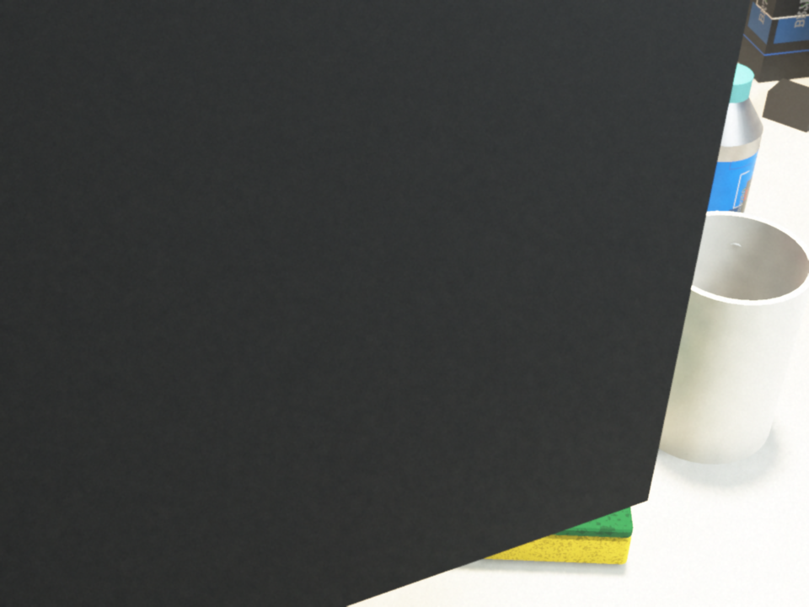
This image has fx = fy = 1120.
### Which one's further back, the spot at pixel column 4, row 45 or the mug @ column 736, row 339? Answer in a sentence.
Of the spot at pixel column 4, row 45 and the mug @ column 736, row 339, the one with the larger depth is the mug @ column 736, row 339.

### Please tell me the depth of the spot at pixel column 787, row 77 as seen from the camera. (Unit: inches) Answer in a sentence.
Measured from the camera, the spot at pixel column 787, row 77 is 37 in away.

### In this picture, how far from the camera is the spot at pixel column 596, row 520, in inches? Answer in a sentence.
From the look of it, the spot at pixel column 596, row 520 is 21 in from the camera.

### How much extra depth does the spot at pixel column 405, row 514 have over the spot at pixel column 271, row 204, in inches? Answer in a sentence.
The camera's distance to the spot at pixel column 405, row 514 is greater than its distance to the spot at pixel column 271, row 204 by 4 in.

### distance camera the spot at pixel column 16, row 394
(Unit: inches) Answer in a sentence.
In this image, the depth of the spot at pixel column 16, row 394 is roughly 12 in.

### How far into the scene is the spot at pixel column 729, row 370, counting from the camera, in inches? Answer in a sentence.
The camera is separated from the spot at pixel column 729, row 370 by 22 in.

### What is the direct line distance between the spot at pixel column 271, row 204 and the mug @ column 736, row 339, in inches? Answer in a sentence.
The distance separating the spot at pixel column 271, row 204 and the mug @ column 736, row 339 is roughly 12 in.

